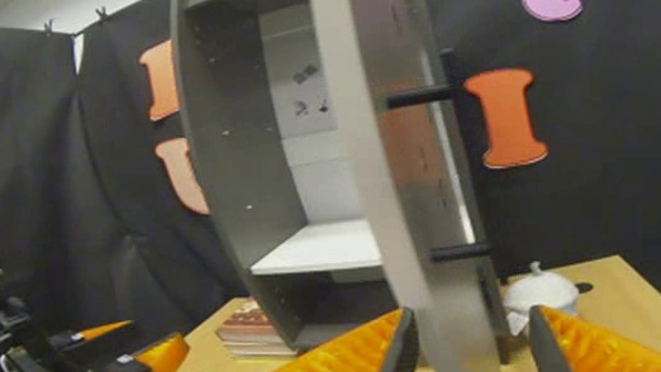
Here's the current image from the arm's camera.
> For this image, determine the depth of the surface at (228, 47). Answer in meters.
About 0.734 meters.
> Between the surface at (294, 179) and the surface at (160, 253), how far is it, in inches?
About 21.5 inches.
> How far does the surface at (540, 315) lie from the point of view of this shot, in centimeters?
About 12.3 centimeters.
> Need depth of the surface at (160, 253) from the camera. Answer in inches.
About 42.1 inches.
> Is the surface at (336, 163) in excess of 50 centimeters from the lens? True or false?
True.
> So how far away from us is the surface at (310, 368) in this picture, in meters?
About 0.107 meters.
